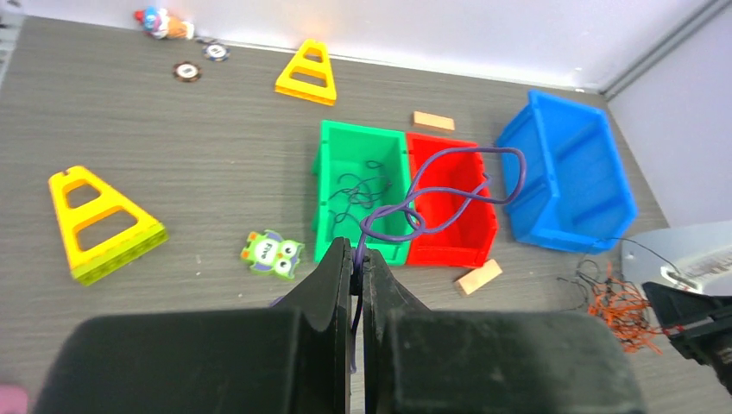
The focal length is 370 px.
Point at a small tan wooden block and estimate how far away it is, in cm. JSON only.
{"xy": [481, 275], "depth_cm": 53.8}
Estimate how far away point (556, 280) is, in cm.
59.3
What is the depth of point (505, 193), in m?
0.641
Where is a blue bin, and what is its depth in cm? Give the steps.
Location: (572, 210)
Endpoints: (533, 91), (585, 252)
Size in pixels = √((585 − 533)² + (252 − 91)²) = 169 px
Real size ≈ 27.0 cm
Depth = focal length × real size / size in pixels = 370 × 27.0 / 169 = 59.1 cm
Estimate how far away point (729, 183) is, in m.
0.683
